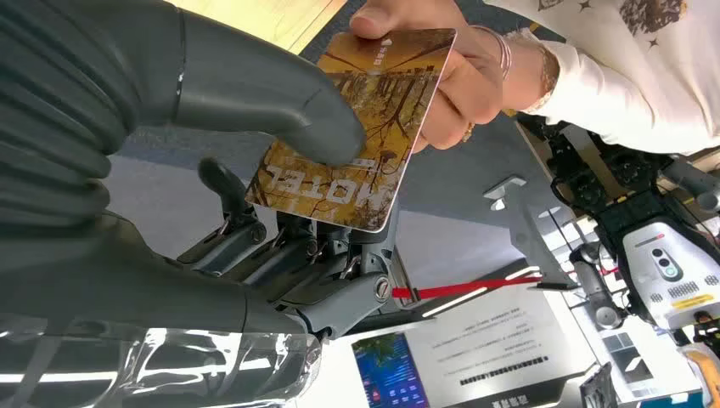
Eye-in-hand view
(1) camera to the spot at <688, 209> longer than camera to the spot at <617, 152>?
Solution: no
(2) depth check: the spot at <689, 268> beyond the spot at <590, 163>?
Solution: no
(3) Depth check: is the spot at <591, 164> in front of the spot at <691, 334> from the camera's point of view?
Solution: no
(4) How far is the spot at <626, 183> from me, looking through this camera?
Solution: 1.60 m
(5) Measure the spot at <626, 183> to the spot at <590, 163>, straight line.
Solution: 0.20 m
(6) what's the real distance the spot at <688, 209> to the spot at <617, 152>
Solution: 0.37 m
